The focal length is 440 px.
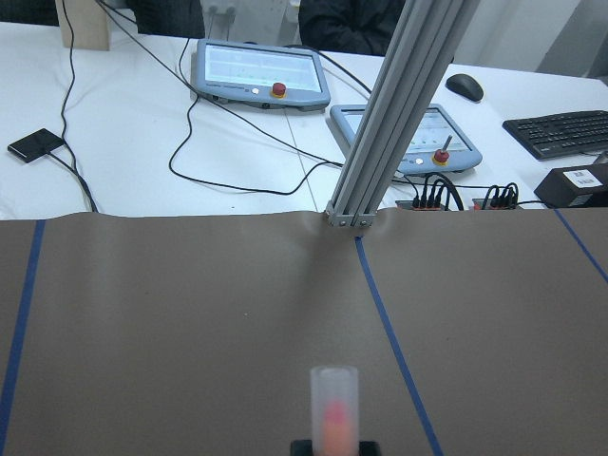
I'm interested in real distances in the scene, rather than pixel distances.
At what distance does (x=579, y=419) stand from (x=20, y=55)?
45.62 inches

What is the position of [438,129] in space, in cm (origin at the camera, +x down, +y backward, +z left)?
(-23.2, -101.9, -31.0)

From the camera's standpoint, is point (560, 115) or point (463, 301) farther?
point (560, 115)

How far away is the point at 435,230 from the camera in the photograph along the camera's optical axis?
0.672 metres

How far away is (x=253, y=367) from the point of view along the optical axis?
1.538 feet

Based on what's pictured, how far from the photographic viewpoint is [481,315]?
0.581 m

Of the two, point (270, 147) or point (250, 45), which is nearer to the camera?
point (270, 147)

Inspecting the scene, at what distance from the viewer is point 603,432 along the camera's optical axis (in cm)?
50.5

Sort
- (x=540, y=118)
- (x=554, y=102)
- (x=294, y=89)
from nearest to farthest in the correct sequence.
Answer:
1. (x=294, y=89)
2. (x=540, y=118)
3. (x=554, y=102)

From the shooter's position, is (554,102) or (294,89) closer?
(294,89)

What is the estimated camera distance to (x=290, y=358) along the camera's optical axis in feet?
1.589

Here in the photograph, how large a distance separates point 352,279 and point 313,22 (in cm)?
105.6

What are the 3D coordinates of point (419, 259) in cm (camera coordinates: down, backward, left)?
(4.2, -62.5, -16.3)

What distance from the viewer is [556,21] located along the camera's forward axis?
2.031 metres

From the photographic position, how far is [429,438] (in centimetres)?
45.9

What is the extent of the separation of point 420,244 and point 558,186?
1.585 ft

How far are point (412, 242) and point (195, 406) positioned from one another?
0.373 m

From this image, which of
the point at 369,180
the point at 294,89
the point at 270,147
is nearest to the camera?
the point at 369,180

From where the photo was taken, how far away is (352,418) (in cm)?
14.1

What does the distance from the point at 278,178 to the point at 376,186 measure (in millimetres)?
293

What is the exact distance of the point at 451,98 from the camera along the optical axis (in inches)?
46.71

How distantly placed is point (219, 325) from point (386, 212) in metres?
0.313

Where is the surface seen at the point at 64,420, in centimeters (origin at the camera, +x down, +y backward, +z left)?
(17.3, -39.8, 21.7)
